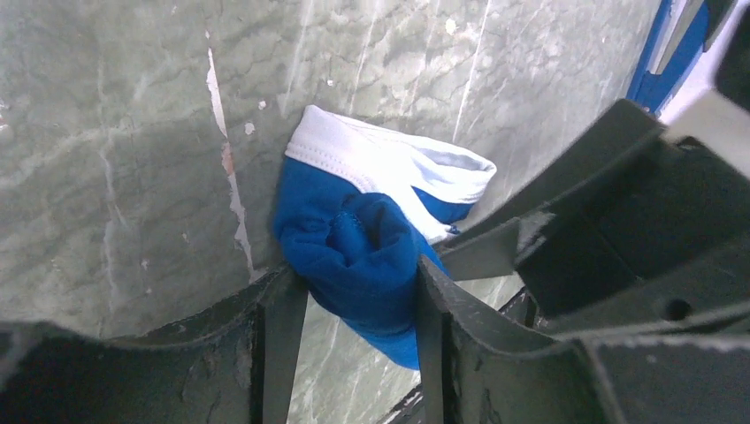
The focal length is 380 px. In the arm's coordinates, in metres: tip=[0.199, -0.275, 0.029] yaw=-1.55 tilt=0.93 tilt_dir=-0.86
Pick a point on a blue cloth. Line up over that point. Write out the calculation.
Blue cloth: at (352, 243)
Going straight down, the gripper lands at: (324, 243)
Offset right in the image: about -0.013 m (as if seen from straight overhead; perspective puts the point's pixel right of the landing spot)
Offset up in the image: about 0.014 m
Image right, in the arm's axes = (cos(yaw), sin(yaw)) = (cos(-1.55), sin(-1.55)) = (0.021, -1.000)
Image up, in the arm's axes = (-sin(yaw), cos(yaw)) = (1.000, 0.021)
Move = offset right * image right + offset up * image up = -0.013 * (0.021, -1.000) + 0.014 * (1.000, 0.021) = (0.014, 0.013) m
New position = tip + move = (0.199, -0.275) + (0.014, 0.013) = (0.213, -0.262) m
Distance to move = sqrt(0.014^2 + 0.013^2) = 0.019 m
Lined up before moving (within 0.02 m)? 0.019 < 0.02, so yes
